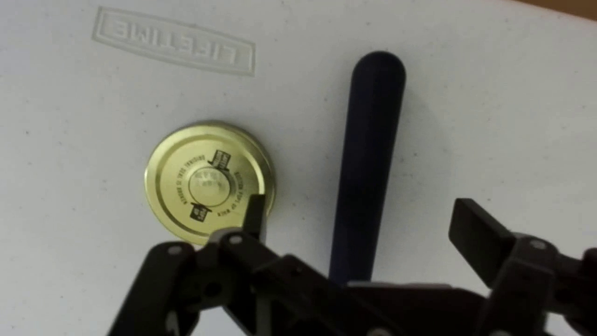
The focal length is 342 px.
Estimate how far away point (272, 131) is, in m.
0.175
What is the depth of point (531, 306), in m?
0.081
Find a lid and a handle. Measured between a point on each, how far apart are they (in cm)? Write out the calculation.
Lid: at (205, 179), depth ~ 17.2 cm
Handle: at (368, 149), depth ~ 15.7 cm
Gap across the image ~ 8.0 cm
Depth gap = 17.2 - 15.7 = 1.5 cm
Total distance = sqrt(gap across the image**2 + depth gap**2) = sqrt(8.0**2 + 1.5**2) = 8.1 cm
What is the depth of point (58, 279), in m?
0.197
